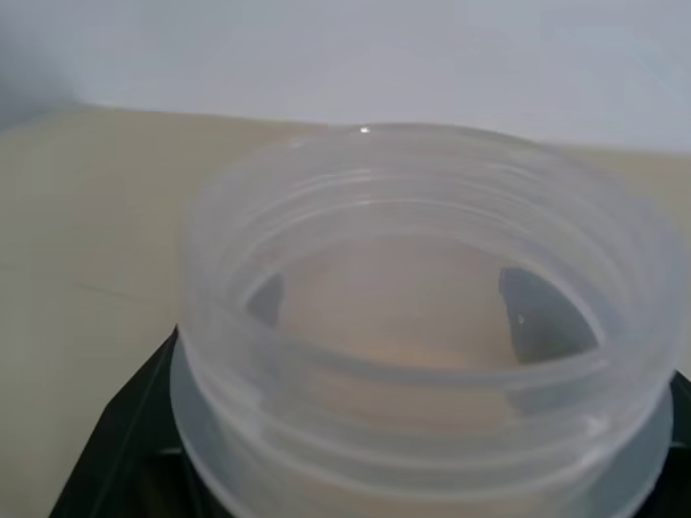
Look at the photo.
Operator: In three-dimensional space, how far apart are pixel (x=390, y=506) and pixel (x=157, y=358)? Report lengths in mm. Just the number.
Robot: 37
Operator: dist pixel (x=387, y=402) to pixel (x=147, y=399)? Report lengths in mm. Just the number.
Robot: 32
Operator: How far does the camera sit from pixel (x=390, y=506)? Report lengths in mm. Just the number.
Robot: 60
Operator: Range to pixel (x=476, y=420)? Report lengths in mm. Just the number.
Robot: 71
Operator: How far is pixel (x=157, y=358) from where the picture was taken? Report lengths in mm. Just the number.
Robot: 72
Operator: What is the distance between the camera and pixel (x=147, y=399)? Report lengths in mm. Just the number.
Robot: 67
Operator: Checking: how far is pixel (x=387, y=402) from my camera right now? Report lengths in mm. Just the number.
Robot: 75
